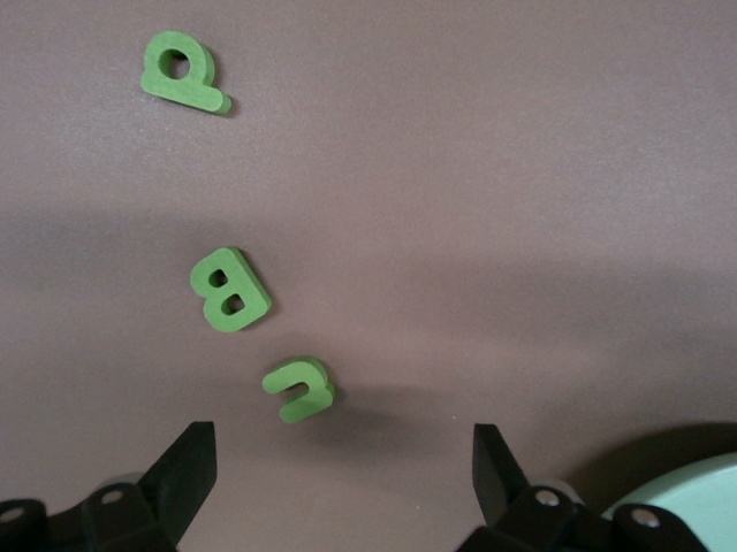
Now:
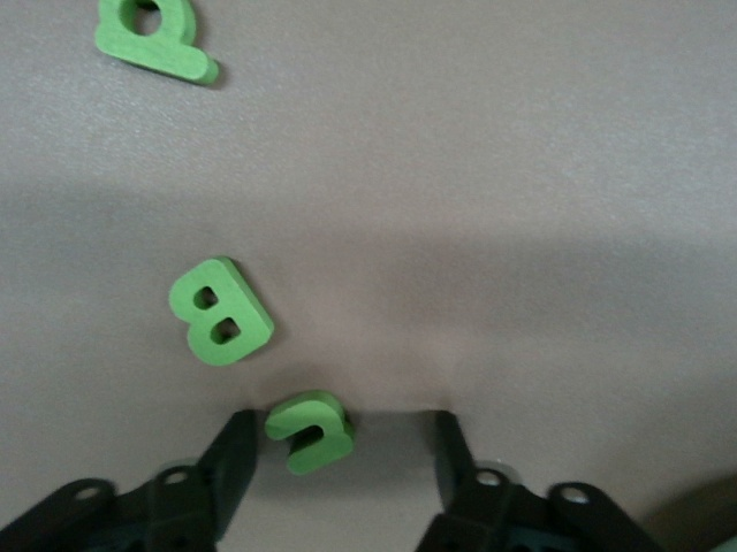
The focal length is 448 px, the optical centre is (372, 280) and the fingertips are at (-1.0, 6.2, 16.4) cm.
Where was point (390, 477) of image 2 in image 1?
[365, 427]
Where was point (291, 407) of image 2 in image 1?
[284, 367]
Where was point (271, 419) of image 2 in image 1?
[267, 376]
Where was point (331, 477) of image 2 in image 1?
[315, 425]
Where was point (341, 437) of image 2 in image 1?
[323, 393]
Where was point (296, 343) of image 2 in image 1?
[289, 316]
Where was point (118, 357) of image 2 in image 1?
[149, 326]
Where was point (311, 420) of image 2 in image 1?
[299, 378]
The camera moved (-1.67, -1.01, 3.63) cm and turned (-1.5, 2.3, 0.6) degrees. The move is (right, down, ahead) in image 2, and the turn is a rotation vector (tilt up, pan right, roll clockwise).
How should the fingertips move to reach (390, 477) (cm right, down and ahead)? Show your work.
Match in image 1: (365, 427)
Lens distortion: small
With the camera's turn undone = (365, 427) rotated by (1.5, -2.3, -0.6) degrees = (349, 414)
Shift in y = 414 - 477 = -63 px
Pixels from centre = 414 - 280 = 134 px
Depth = (focal length * move down - pixels from centre * move ahead) / shift = (448 * (-1.01) - 134 * 3.63) / (-63) = (-452.48 - 486.42) / (-63) = -938.9 / (-63) = 14.9 cm
Right of the camera = (x - centre x) * depth / focal length = (390 - 372) * 14.9 / 448 = 0.6 cm
Down from the camera = (y - centre y) * depth / focal length = (477 - 280) * 14.9 / 448 = 6.6 cm
Offset = (right, down, depth) - fingertips = (0.6, 6.6, 14.9) - (-1.0, 6.2, 16.4) = (1.6, 0.4, -1.5) cm
Is that point where the fingertips would close? yes
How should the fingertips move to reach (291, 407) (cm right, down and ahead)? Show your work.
Match in image 1: (284, 367)
Lens distortion: small
With the camera's turn undone = (284, 367) rotated by (1.5, -2.3, -0.6) degrees = (266, 357)
Shift in y = 357 - 407 = -50 px
Pixels from centre = 357 - 280 = 77 px
Depth = (focal length * move down - pixels from centre * move ahead) / shift = (448 * (-1.01) - 77 * 3.63) / (-50) = (-452.48 - 279.51) / (-50) = -731.99 / (-50) = 14.6 cm
Right of the camera = (x - centre x) * depth / focal length = (291 - 372) * 14.6 / 448 = -2.6 cm
Down from the camera = (y - centre y) * depth / focal length = (407 - 280) * 14.6 / 448 = 4.1 cm
Offset = (right, down, depth) - fingertips = (-2.6, 4.1, 14.6) - (-1.0, 6.2, 16.4) = (-1.6, -2.1, -1.8) cm
Is that point where the fingertips would close? no
